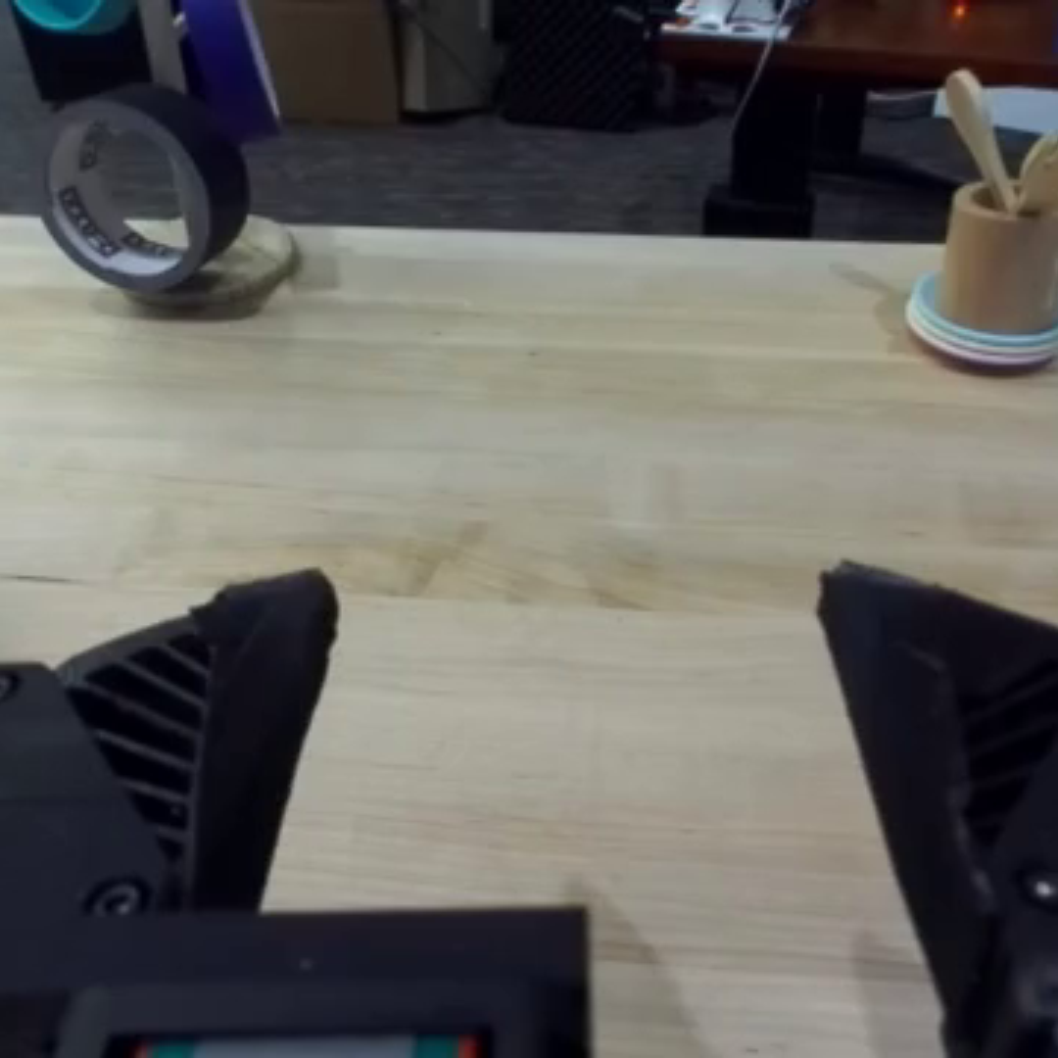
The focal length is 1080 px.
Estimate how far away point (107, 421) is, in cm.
49.5
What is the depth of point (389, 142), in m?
2.999
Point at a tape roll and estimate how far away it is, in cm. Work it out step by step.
Location: (119, 254)
Edges: (146, 86), (146, 289)
Apparent span = 289 - 86 = 203 px
True span ≈ 9.7 cm
Depth = focal length * true span / apparent span = 1080 * 9.7 / 203 = 51.6 cm
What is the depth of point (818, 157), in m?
2.758
